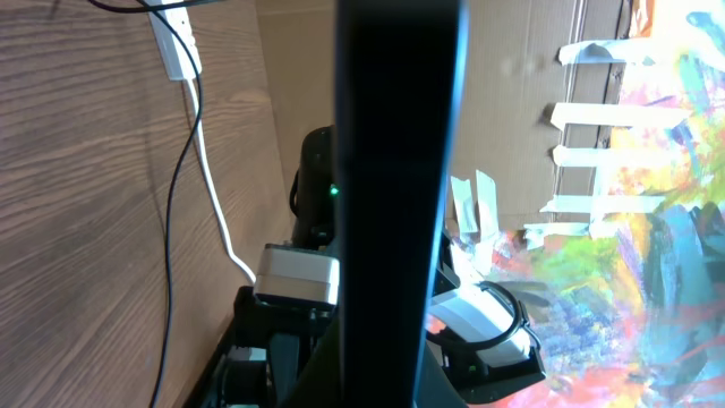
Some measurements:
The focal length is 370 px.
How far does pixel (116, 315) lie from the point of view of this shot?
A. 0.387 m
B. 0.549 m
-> A
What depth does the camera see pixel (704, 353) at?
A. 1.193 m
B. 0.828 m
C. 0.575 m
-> A
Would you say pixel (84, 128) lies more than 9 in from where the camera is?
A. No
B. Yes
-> B
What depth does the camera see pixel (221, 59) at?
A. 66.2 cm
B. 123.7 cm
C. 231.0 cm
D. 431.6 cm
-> A
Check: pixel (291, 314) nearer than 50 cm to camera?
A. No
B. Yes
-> B
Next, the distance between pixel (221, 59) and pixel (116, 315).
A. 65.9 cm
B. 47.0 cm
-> B
